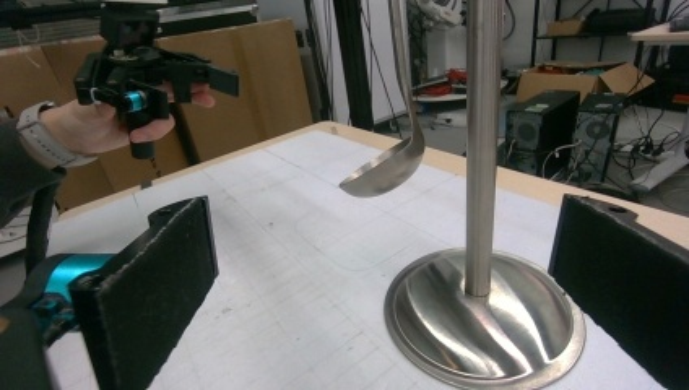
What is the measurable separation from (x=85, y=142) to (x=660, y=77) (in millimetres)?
3012

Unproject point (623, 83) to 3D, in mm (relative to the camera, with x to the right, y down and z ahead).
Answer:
(1702, -676, 2136)

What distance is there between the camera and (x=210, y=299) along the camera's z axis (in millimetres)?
341

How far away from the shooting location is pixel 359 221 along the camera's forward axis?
42.2cm

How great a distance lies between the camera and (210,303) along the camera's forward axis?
1.103 ft

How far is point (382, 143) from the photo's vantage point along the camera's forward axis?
0.66 metres

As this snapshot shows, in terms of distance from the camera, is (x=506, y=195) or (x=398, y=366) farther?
(x=506, y=195)

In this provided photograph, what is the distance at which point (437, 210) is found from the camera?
16.49 inches

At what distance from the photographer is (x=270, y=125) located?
86.40 inches

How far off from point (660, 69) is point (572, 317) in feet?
9.32

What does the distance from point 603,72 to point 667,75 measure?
0.40 metres

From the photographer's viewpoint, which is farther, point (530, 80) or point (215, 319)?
point (530, 80)

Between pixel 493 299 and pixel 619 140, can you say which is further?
pixel 619 140

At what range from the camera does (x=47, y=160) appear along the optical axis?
36.3 centimetres

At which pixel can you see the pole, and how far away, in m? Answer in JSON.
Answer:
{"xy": [481, 147], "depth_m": 0.212}

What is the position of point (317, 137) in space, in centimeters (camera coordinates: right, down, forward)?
(-5.5, -11.9, 73.7)

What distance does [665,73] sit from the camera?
2202 mm

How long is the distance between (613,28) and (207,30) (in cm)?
292.4

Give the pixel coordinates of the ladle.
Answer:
[384, 174]
